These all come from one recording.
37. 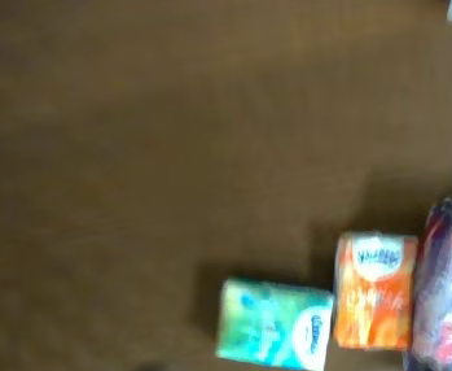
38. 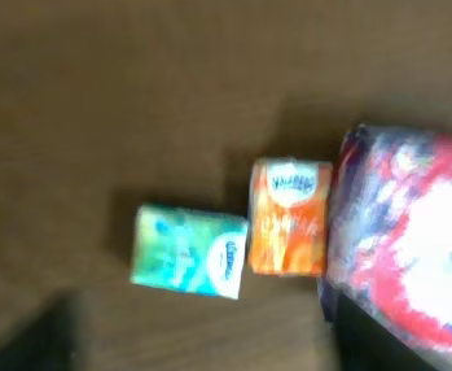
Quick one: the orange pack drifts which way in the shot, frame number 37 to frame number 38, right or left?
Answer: left
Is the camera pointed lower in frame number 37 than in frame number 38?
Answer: no
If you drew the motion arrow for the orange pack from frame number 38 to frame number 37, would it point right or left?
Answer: right
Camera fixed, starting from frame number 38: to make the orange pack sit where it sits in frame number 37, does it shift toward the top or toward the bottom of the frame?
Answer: toward the bottom
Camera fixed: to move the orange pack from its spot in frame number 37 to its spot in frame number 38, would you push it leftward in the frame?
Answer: yes
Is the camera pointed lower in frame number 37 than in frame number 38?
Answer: no
